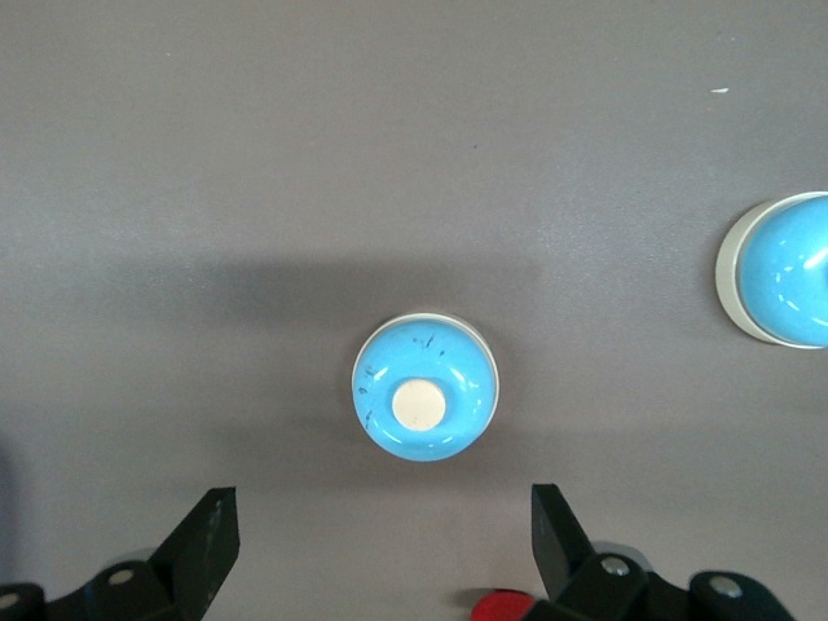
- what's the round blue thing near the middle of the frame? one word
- Bell
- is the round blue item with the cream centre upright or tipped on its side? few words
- Upright, button facing up
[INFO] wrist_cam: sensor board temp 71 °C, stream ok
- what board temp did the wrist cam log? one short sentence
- The wrist cam logged a board temp of 71 °C.
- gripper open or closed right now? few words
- Open, jaws apart
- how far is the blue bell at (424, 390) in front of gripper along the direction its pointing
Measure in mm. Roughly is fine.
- 26 mm
